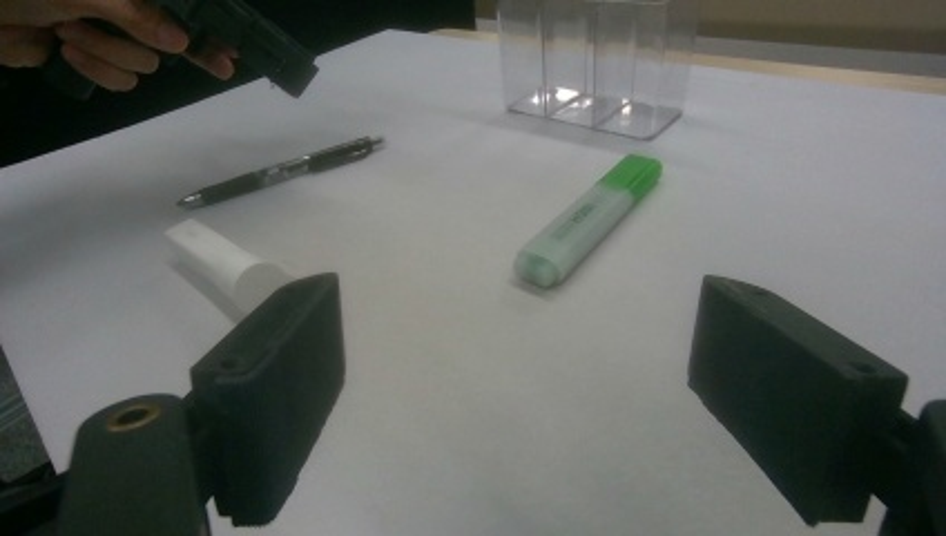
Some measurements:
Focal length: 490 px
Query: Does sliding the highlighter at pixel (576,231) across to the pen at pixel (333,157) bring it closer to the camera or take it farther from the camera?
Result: farther
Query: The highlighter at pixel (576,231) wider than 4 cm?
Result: Nope
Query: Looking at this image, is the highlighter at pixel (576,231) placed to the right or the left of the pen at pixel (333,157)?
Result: right
